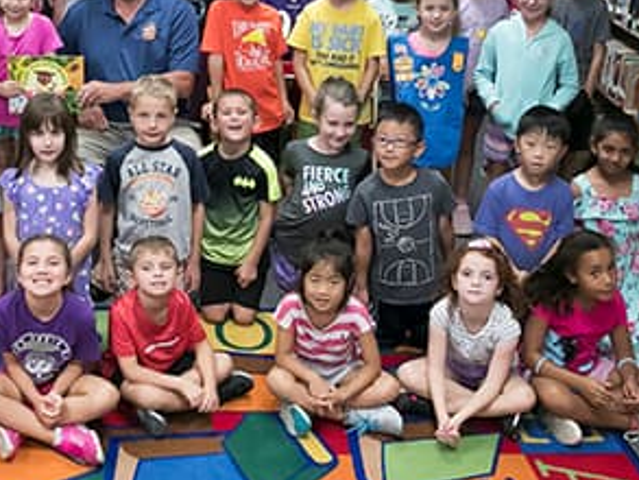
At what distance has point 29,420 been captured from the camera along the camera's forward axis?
341cm

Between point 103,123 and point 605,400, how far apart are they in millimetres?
2023

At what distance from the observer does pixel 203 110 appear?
439 cm

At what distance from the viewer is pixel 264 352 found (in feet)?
13.6

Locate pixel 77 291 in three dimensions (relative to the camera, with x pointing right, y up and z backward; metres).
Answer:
(-0.82, -0.18, -3.92)

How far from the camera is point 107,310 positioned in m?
4.34

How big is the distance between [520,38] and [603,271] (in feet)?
4.19

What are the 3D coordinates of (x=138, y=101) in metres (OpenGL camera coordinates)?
(-0.60, 0.46, -3.80)

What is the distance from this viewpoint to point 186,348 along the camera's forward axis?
3.74 meters

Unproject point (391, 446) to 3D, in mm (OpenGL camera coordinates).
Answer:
(210, -621, -3655)

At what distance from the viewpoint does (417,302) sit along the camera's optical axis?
13.4ft

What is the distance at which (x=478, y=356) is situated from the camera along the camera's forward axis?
3739mm

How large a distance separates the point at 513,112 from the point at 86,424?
2.10 meters

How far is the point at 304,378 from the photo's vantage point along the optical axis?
3684mm

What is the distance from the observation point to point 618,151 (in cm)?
410

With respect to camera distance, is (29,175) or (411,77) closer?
(29,175)

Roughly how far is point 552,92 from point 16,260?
2179 millimetres

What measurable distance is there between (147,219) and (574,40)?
7.03 feet

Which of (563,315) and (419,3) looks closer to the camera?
(563,315)

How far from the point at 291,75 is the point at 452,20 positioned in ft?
2.33
